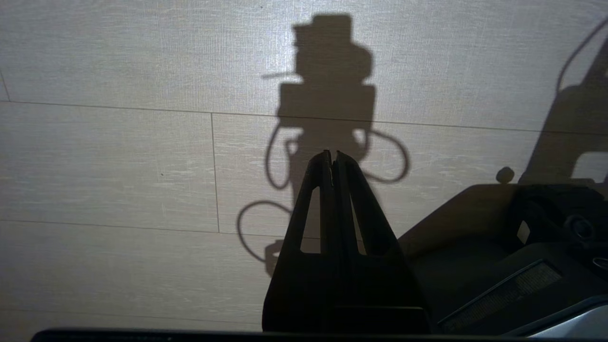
the spot at pixel (506, 87) depth (from camera) (centimetres) ... 41
real distance the spot at pixel (380, 56) to the spot at pixel (187, 164) (centimetres) ... 31
distance from camera to the spot at pixel (261, 216) (centimetres) ... 49
3D distance between the spot at pixel (506, 87) and the spot at pixel (185, 271) (centimetres) ... 58
the spot at pixel (380, 56) camera distance (centimetres) ... 40
